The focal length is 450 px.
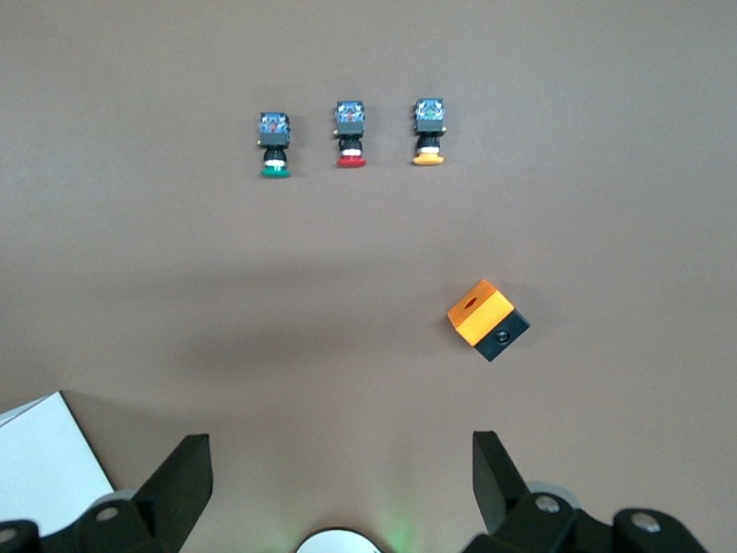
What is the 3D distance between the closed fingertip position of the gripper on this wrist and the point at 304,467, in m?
0.58

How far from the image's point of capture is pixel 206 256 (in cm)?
62.3

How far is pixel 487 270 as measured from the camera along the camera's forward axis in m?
0.62

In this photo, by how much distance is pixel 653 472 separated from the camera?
684 millimetres

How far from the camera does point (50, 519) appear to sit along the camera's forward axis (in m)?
0.57

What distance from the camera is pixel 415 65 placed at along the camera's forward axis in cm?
56.9

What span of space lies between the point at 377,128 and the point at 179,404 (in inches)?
19.52

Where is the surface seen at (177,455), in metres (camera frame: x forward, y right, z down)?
(0.136, -0.060, 0.055)

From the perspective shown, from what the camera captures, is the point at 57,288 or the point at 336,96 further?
the point at 57,288

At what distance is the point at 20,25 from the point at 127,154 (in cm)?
19.7

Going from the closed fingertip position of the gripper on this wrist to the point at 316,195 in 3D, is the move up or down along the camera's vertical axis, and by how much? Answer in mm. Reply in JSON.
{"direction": "up", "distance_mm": 172}

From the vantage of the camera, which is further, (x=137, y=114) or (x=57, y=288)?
(x=57, y=288)

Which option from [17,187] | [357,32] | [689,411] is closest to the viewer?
[357,32]

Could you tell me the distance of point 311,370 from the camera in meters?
0.66

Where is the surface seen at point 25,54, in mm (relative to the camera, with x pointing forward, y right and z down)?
(571, -446, -289)

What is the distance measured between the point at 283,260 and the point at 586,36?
490mm

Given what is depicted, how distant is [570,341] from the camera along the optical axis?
2.106 feet

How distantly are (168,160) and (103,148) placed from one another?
9.0cm

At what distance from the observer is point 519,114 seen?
0.58 metres

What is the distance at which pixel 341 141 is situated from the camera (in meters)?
0.57

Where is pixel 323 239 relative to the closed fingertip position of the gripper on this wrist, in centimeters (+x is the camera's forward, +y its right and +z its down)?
(45.3, -5.6, -11.4)

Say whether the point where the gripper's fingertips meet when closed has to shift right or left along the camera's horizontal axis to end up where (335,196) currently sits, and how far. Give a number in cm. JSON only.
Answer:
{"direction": "left", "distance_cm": 3.7}

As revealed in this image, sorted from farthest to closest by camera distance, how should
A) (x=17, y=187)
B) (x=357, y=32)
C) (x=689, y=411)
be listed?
(x=689, y=411) → (x=17, y=187) → (x=357, y=32)

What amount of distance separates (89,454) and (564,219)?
0.78 m

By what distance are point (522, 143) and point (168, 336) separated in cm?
56.4

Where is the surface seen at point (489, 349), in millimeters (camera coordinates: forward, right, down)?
(567, 151, 91)

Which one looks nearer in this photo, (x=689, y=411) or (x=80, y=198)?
(x=80, y=198)
